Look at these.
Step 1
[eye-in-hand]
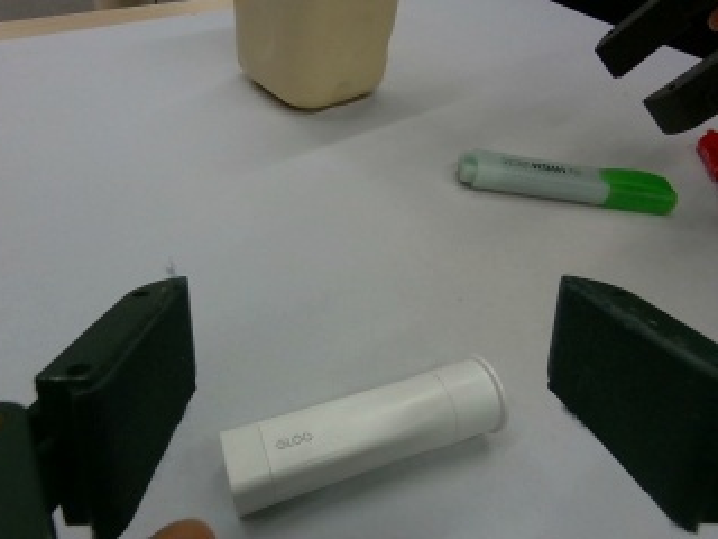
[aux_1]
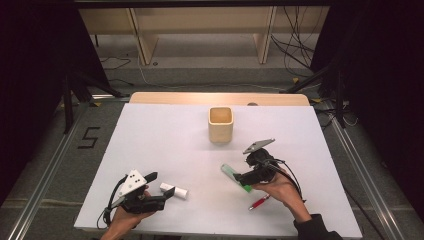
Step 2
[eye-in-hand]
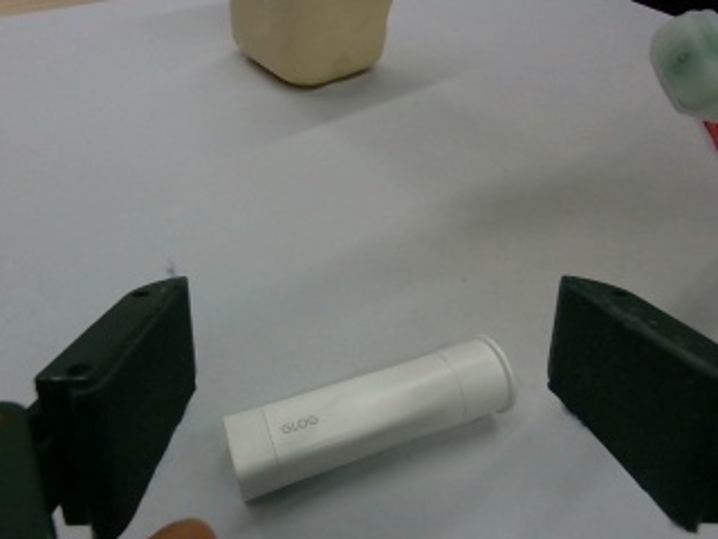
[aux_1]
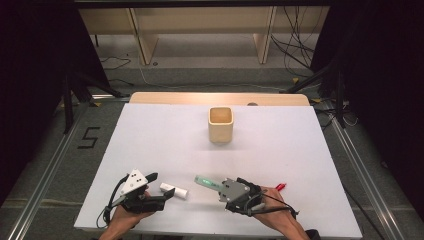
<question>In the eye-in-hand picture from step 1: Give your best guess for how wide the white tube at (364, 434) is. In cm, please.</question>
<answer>~2cm</answer>
